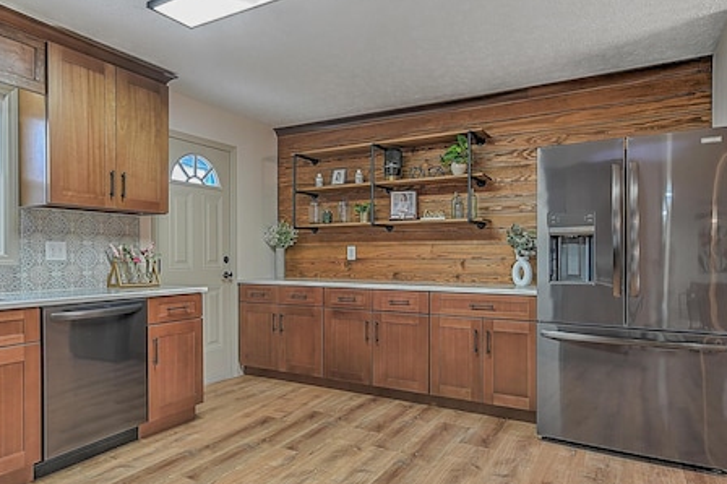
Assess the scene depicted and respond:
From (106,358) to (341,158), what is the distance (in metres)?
2.95

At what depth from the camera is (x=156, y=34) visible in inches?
120

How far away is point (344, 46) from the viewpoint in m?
3.31

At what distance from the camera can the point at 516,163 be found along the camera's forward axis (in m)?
4.29

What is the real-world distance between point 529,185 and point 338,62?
1814mm

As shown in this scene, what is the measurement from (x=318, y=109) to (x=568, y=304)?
108 inches

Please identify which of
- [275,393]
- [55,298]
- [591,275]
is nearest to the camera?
[55,298]

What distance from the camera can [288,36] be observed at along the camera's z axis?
3131 mm

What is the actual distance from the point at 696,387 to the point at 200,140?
394cm

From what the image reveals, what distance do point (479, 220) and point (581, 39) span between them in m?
1.49

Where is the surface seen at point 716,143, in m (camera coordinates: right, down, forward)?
(1.84, -0.51, 2.83)

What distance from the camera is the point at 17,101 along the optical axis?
3.01m

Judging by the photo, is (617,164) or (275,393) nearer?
(617,164)

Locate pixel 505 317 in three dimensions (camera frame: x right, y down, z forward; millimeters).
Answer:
(970, 523, 3617)

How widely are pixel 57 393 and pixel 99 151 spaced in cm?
147

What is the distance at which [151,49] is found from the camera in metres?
3.27

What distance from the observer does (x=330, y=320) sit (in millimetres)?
4356

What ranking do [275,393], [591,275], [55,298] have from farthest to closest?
[275,393], [591,275], [55,298]

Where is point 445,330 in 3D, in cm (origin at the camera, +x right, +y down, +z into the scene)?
(60, 66, 385)

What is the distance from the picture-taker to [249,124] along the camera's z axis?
16.4 ft

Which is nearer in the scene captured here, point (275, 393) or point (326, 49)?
point (326, 49)

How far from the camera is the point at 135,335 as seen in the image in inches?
118

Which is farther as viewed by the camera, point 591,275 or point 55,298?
point 591,275
